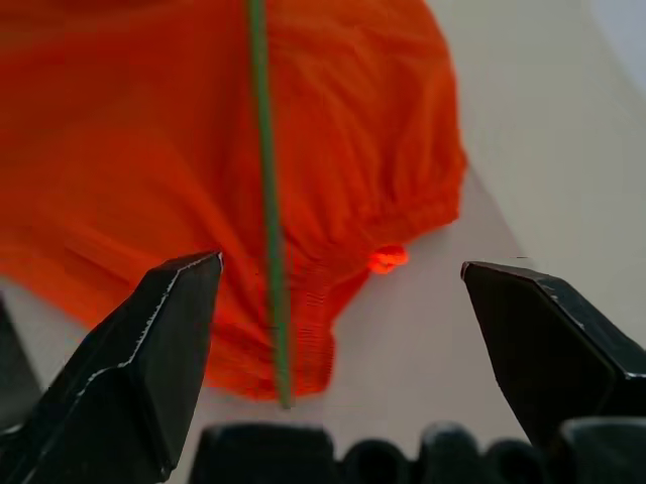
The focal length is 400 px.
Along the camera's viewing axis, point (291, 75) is 26.7 cm out.
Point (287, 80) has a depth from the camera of 26.6 cm.
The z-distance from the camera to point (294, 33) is 27.4 cm.
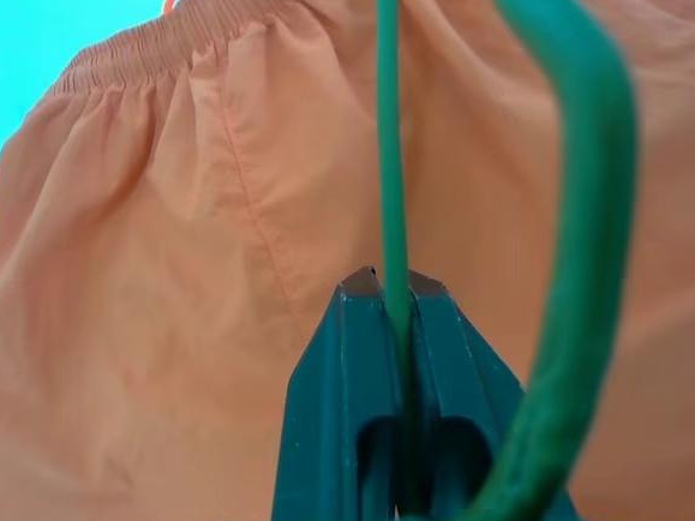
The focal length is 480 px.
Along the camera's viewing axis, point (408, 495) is 6.7 cm out.
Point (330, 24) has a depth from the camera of 22.2 cm.
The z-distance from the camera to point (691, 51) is 17.7 cm.
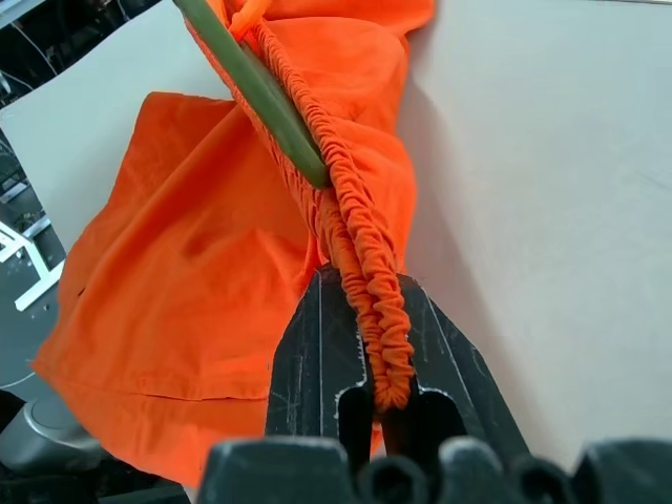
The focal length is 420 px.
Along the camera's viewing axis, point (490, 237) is 21.4 cm out.
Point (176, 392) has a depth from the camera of 19.1 cm.
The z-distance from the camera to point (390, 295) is 6.7 cm.
